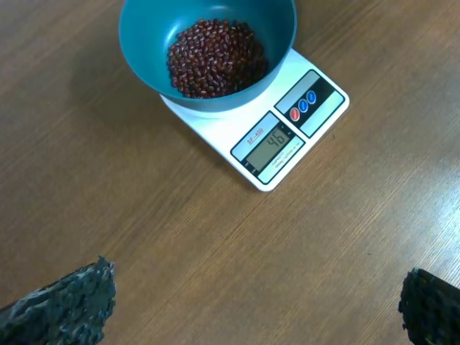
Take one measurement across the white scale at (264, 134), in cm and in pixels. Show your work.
Actual size ≈ 15.3 cm
Edges: (213, 147), (298, 53)
Size in the image = √((298 − 213)² + (147 − 53)²) = 127 px
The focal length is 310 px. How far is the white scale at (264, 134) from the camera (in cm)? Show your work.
Depth = focal length × actual size ÷ size in the image = 310 × 15.3 ÷ 127 = 37.3 cm
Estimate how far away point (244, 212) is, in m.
0.349
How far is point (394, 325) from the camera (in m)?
0.317
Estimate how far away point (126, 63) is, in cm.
40.1
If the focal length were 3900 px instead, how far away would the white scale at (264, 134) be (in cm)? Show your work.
Depth = focal length × actual size ÷ size in the image = 3900 × 15.3 ÷ 127 = 469.8 cm
